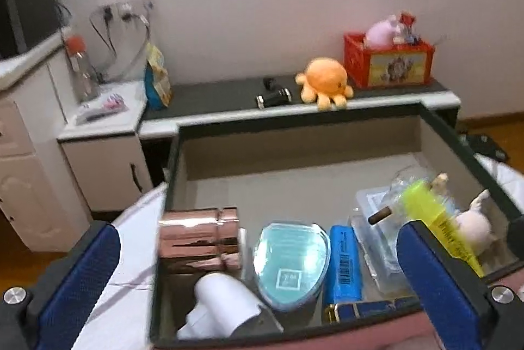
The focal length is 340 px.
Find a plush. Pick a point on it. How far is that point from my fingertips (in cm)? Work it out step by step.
Where the fingertips would meet: at (254, 214), depth: about 13.1 cm
Plush: at (325, 79), depth: about 108.9 cm
Forward = object depth - fingertip depth = 108.9 - 13.1 = 95.8 cm
Right of the fingertips: about 23.3 cm
Down from the fingertips: about -19.1 cm
Straight-line distance = sqrt(forward^2 + right^2 + down^2) = sqrt(95.8^2 + 23.3^2 + (-19.1)^2) = 100.4 cm
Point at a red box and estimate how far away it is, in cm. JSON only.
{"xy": [404, 64], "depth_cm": 117.0}
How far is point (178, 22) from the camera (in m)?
1.229
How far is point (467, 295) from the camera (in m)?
0.063
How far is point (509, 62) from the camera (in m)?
1.457
